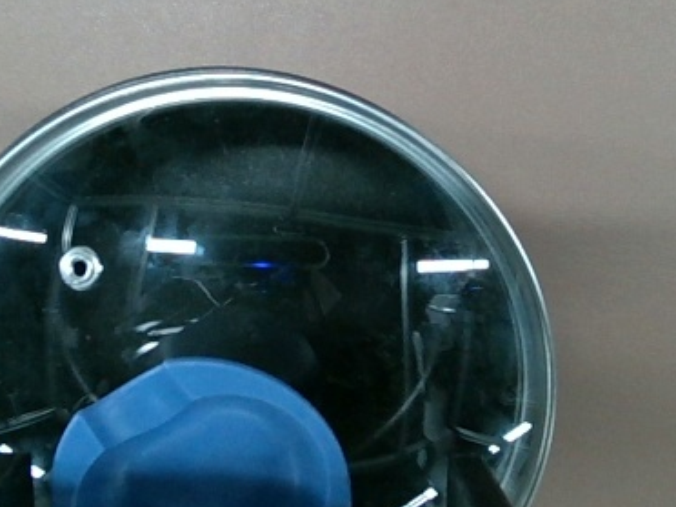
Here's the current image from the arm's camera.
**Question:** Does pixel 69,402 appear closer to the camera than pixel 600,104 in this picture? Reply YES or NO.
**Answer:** YES

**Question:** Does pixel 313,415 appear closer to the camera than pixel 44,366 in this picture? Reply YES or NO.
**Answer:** YES

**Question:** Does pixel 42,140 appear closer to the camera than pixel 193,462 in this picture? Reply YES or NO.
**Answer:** NO

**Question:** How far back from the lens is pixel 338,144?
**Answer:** ~0.170m

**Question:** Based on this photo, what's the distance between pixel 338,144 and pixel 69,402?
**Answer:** ~0.097m

